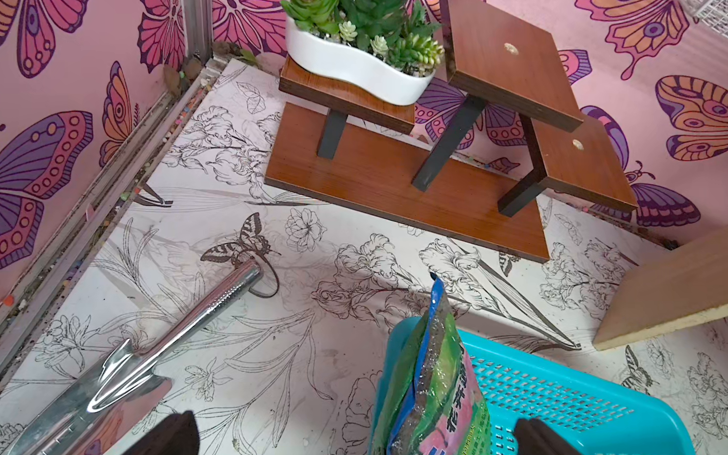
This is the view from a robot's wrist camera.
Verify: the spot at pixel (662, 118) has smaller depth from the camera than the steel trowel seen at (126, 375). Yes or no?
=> no
